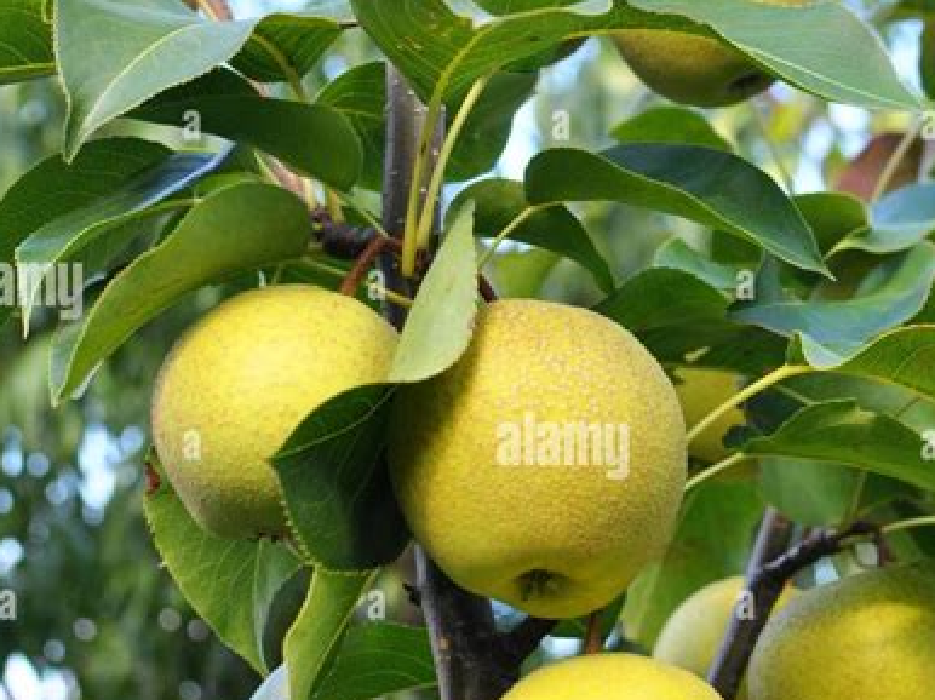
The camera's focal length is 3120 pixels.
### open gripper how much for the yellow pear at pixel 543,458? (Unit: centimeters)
7.5 cm

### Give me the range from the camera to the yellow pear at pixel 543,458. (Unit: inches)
29.6 in

